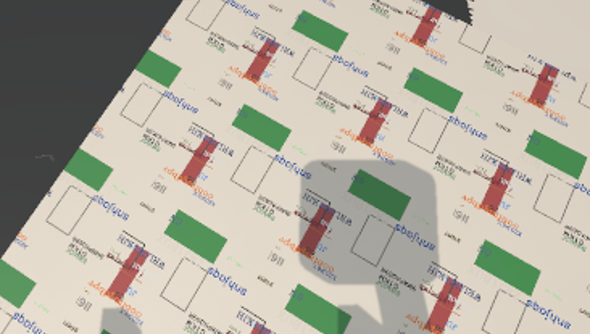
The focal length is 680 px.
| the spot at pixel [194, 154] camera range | 10.2 inches. |
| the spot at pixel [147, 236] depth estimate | 9.7 inches. |
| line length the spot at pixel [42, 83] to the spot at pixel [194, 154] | 2.7 inches. |
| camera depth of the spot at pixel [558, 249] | 10.9 inches. |
